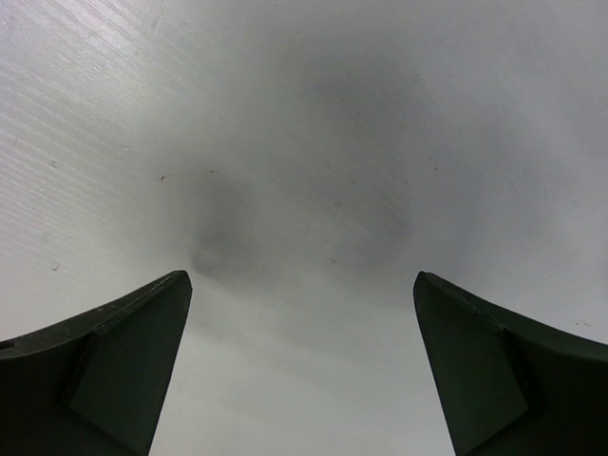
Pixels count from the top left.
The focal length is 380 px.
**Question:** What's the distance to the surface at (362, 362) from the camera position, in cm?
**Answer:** Roughly 21.0 cm

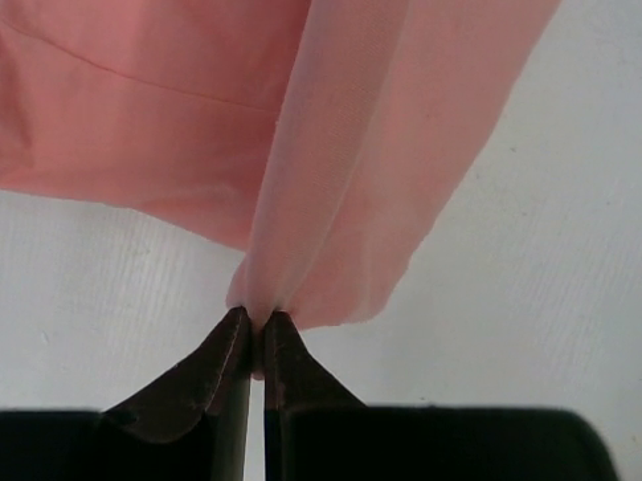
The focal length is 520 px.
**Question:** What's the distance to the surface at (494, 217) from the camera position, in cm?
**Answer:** Roughly 31.4 cm

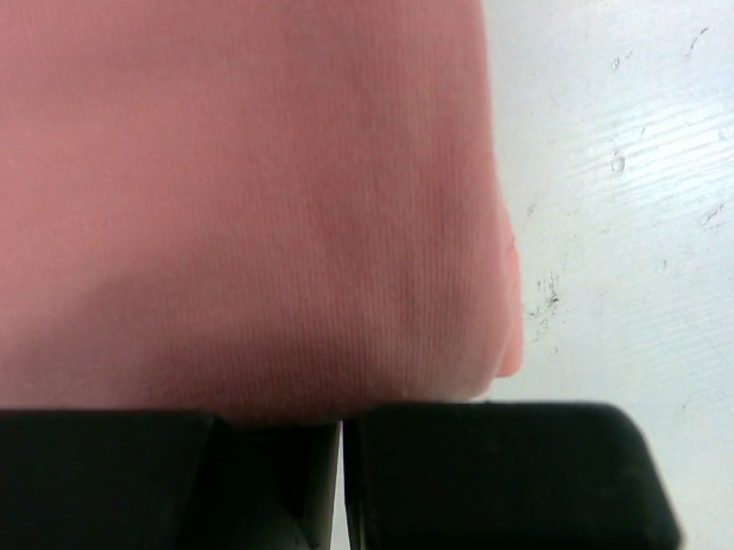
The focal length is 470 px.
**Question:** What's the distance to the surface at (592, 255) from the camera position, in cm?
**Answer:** Roughly 15.1 cm

